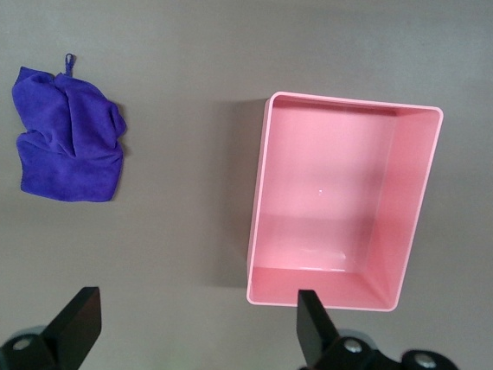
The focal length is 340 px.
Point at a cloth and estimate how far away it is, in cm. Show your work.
Location: (71, 156)
Opposite edges: (65, 71), (77, 200)
Apparent size = sqrt((77 - 65)**2 + (200 - 71)**2) = 130 px
True size ~ 21.0 cm
Distance = focal length * true size / apparent size = 340 * 21.0 / 130 = 54.9 cm
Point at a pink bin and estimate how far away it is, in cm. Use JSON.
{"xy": [344, 163], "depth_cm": 57.1}
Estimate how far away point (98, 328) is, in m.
0.15
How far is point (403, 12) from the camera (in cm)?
51.5
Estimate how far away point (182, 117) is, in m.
0.55
